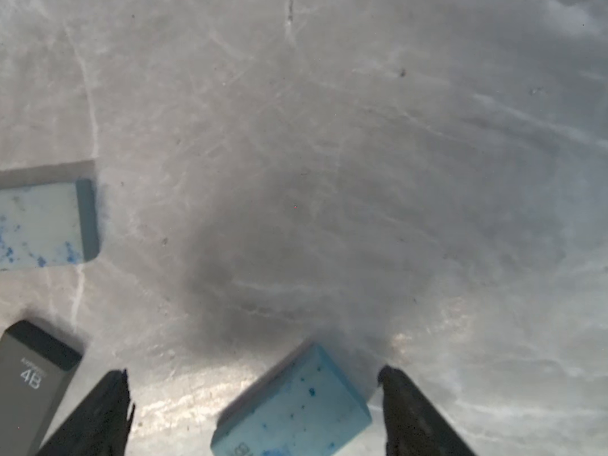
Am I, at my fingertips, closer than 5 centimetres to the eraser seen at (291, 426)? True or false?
true
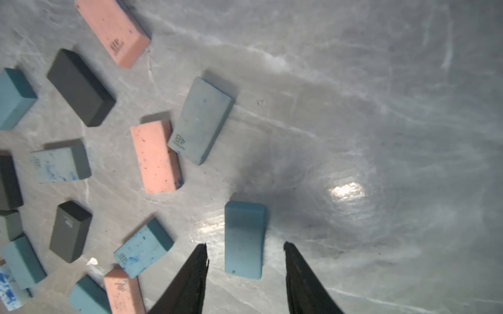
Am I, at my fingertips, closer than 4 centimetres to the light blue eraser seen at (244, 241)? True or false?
true
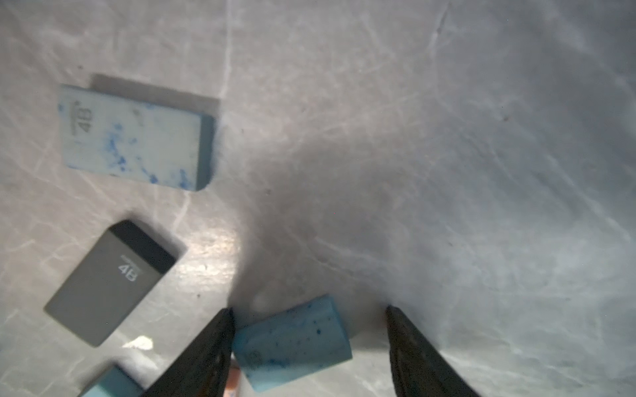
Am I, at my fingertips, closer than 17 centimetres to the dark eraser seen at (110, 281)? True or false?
true
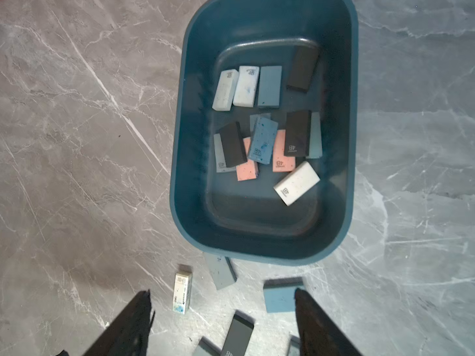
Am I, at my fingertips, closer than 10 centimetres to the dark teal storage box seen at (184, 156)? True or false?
false
